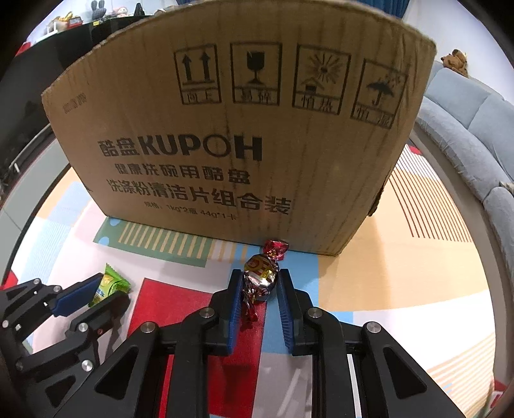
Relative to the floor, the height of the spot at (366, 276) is 0 cm.
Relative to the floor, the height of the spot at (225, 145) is 9 cm.
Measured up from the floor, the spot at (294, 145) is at 10 cm.
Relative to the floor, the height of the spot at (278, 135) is 10 cm.
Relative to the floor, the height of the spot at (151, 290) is 0 cm.
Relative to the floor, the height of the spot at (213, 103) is 11 cm.
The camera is 14 cm above the floor.
